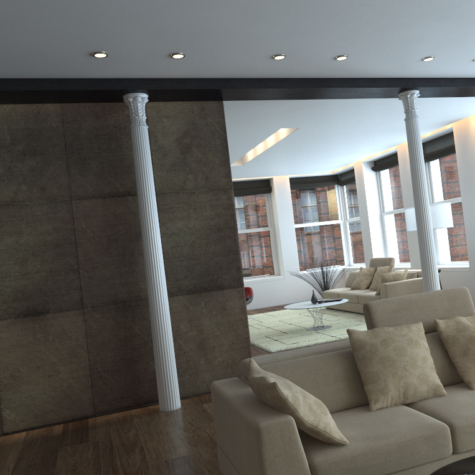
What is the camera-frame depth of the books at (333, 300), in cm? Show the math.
Opposite edges: (322, 300), (342, 299)
True size across the view ~ 32.0 cm
Size in the image = sqrt((342 - 322)**2 + (300 - 299)**2) = 20 px
Focal length ~ 550 px
Depth = focal length * true size / size in the image = 550 * 32.0 / 20 = 880.0 cm
